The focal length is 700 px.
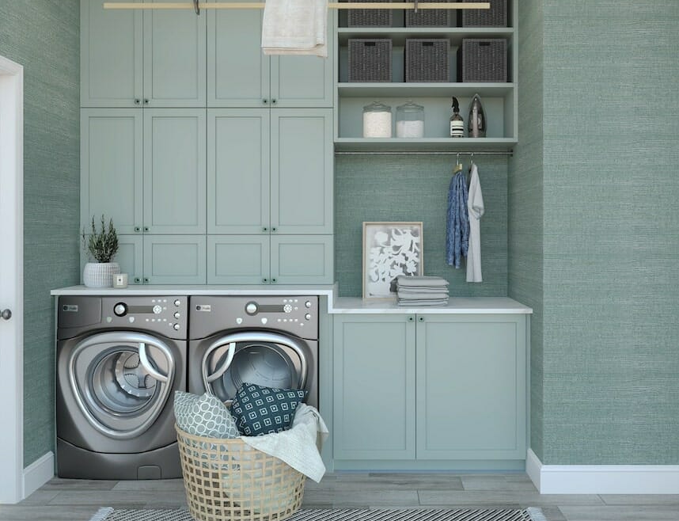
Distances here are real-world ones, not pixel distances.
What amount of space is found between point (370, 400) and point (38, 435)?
1697mm

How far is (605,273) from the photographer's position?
3389 mm

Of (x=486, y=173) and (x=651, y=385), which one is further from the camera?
(x=486, y=173)

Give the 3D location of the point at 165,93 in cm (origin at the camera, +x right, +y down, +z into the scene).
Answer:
(-98, -94, 393)

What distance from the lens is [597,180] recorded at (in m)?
3.37

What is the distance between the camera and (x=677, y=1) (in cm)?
332

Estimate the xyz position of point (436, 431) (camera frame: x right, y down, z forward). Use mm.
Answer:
(518, 907, 3748)

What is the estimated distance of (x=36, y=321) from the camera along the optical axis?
356 centimetres

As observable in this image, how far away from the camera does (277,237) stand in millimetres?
3956

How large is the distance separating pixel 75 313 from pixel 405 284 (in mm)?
1749

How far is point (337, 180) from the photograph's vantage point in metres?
4.35

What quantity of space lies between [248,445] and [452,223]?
183 cm

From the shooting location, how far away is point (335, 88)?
12.8 ft

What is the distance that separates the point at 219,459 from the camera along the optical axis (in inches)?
120

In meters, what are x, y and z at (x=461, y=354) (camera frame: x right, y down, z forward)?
(0.65, 0.50, 3.73)

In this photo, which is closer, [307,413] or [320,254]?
[307,413]

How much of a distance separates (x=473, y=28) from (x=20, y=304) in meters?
2.77

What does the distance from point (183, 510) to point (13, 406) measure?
37.3 inches

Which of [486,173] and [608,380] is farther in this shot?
[486,173]

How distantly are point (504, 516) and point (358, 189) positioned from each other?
2.08 m

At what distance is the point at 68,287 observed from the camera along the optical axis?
3.83 meters
